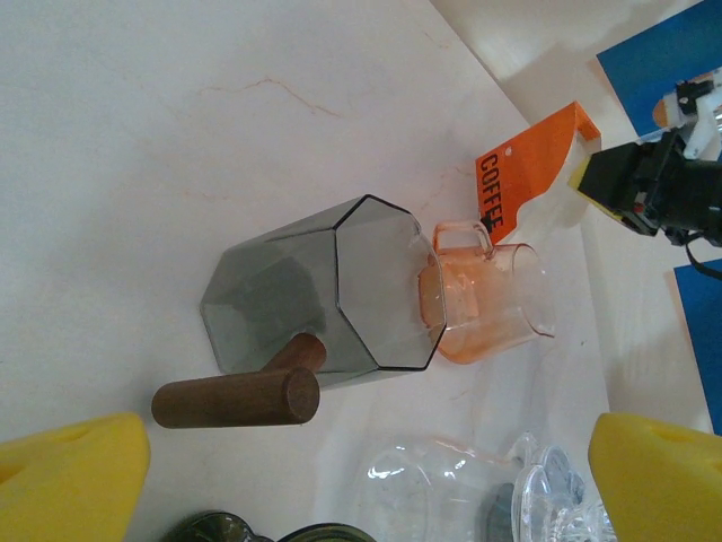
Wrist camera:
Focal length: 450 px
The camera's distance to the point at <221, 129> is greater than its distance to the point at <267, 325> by 70 mm.
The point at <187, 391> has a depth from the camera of 175 mm.
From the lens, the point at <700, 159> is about 352 mm away.
